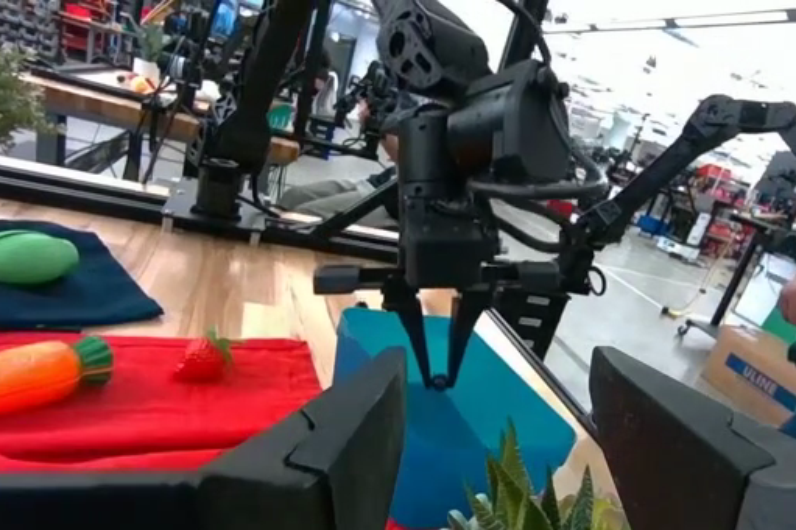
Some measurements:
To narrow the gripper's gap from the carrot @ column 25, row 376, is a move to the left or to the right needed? left
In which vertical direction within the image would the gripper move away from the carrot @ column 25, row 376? up
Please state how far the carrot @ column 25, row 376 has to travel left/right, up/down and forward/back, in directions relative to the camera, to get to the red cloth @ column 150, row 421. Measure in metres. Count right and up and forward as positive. [+0.060, -0.034, +0.025]
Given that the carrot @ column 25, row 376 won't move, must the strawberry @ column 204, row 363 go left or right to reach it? left
